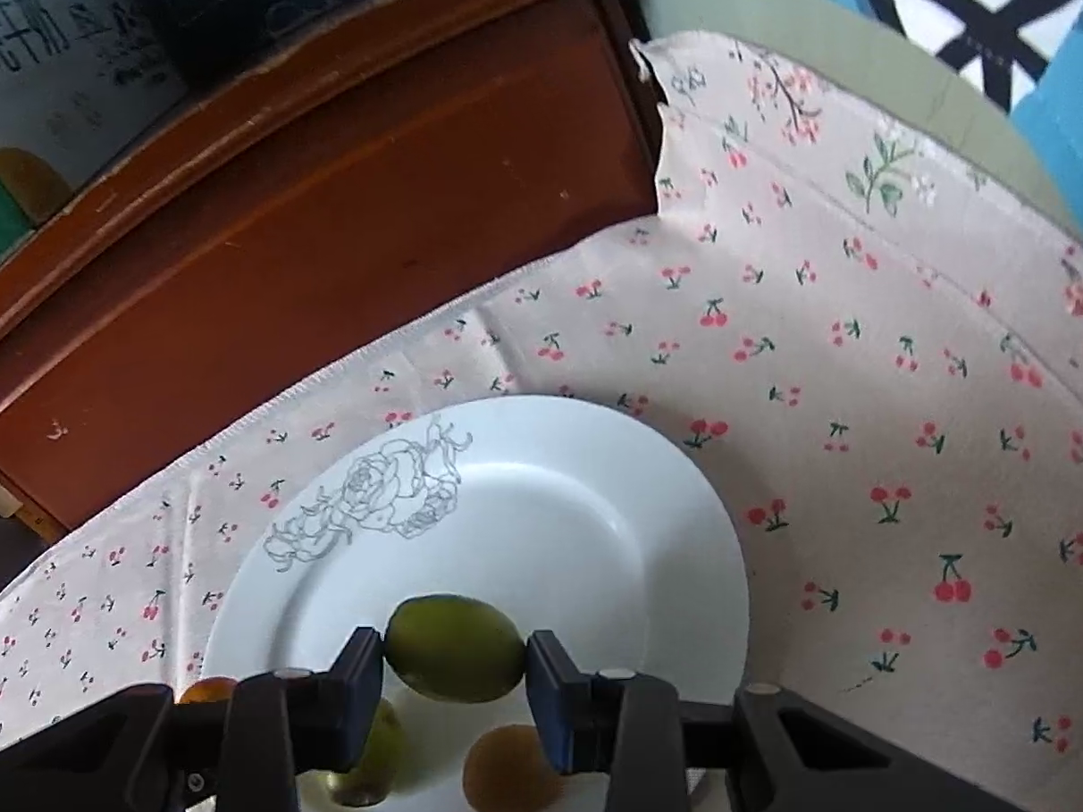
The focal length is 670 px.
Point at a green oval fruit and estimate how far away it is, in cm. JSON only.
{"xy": [451, 647], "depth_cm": 13.7}
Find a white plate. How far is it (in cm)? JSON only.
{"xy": [550, 510], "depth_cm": 23.9}
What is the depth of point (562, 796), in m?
0.17
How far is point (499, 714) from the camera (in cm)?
19.9
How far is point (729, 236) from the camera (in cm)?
28.1
